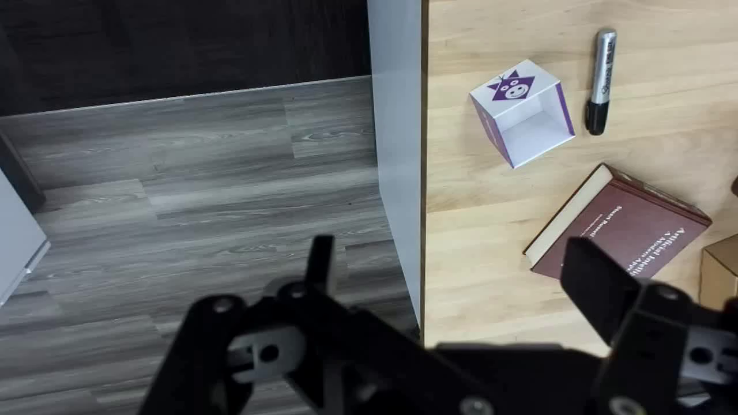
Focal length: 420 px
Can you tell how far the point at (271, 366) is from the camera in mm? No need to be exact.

About 114 millimeters.

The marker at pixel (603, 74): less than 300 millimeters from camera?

No.

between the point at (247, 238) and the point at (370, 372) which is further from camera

The point at (247, 238).

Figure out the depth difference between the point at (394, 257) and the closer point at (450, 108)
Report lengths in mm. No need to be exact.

About 1382 millimeters.

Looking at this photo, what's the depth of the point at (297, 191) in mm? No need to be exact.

About 1648 millimeters.

